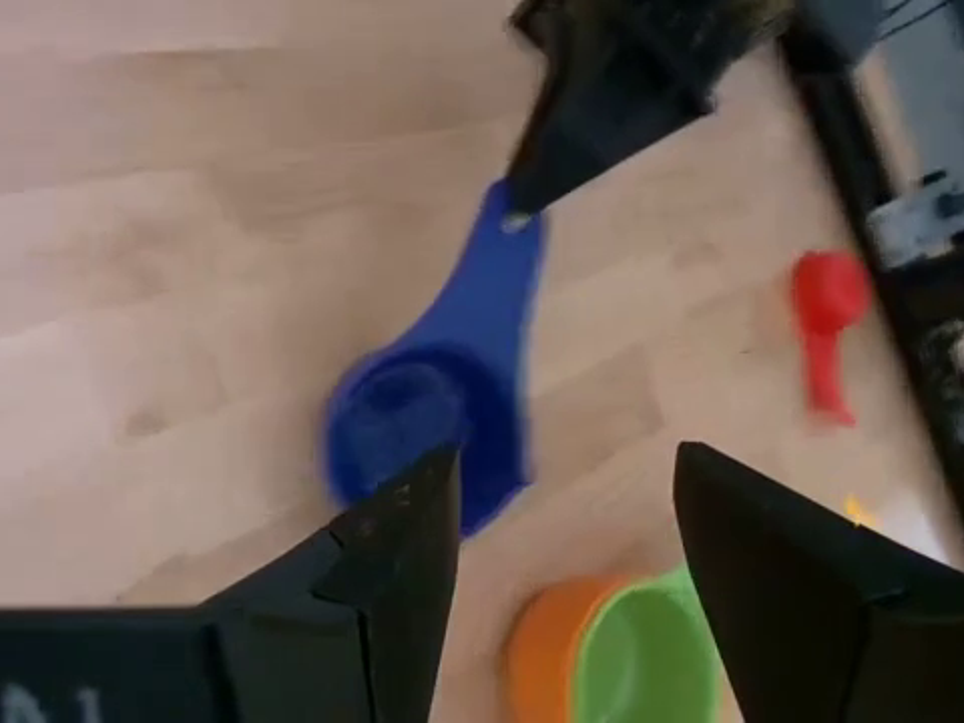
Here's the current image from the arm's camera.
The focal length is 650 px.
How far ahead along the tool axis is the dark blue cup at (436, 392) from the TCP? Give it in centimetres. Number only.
15.1
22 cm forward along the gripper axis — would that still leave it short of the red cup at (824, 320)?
yes
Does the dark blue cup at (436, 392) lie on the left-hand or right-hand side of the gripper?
left
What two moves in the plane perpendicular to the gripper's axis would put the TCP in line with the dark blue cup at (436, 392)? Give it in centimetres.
left 4.1, down 4.5
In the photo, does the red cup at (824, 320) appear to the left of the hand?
no
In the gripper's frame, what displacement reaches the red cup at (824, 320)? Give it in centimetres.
right 21.3, down 7.1, forward 35.3
